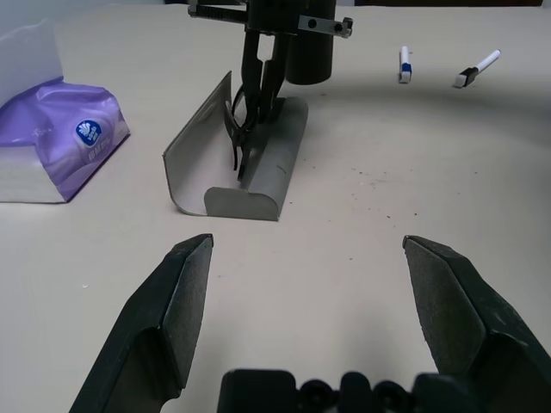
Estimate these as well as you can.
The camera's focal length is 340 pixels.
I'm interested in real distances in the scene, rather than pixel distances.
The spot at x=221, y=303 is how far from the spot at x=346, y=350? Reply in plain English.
Somewhere around 7.4 centimeters.
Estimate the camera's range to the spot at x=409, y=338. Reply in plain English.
The spot at x=409, y=338 sits about 16.6 centimeters away.
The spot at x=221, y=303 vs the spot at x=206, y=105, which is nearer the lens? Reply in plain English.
The spot at x=221, y=303.
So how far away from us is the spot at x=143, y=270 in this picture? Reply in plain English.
Looks like 21.9 centimeters.
